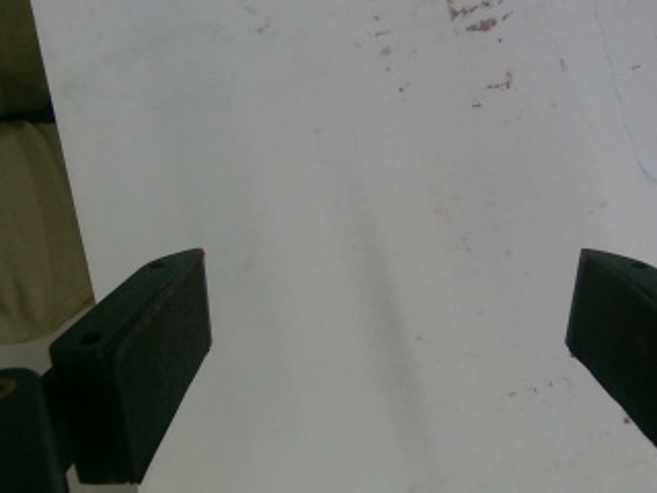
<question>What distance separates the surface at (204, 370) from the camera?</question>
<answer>242 millimetres</answer>
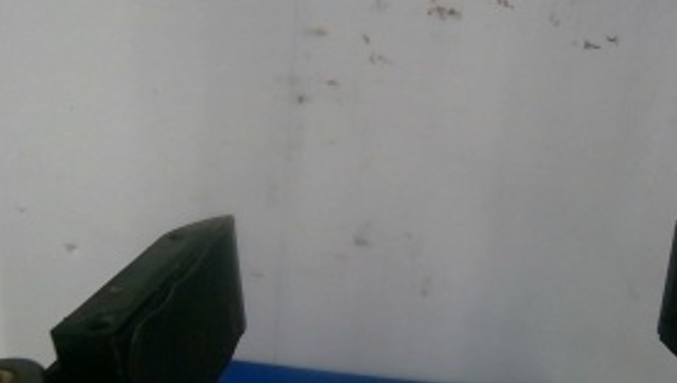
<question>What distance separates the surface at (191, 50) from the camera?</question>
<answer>265 millimetres</answer>
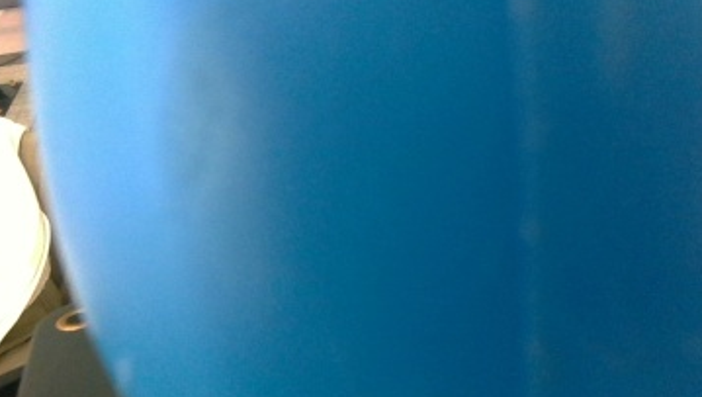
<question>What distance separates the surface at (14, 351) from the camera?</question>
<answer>284 millimetres</answer>
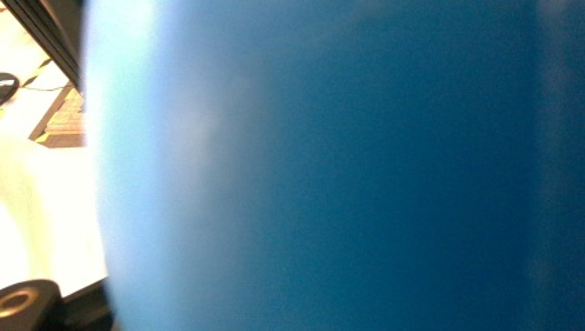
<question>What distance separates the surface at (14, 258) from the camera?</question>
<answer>289 millimetres</answer>
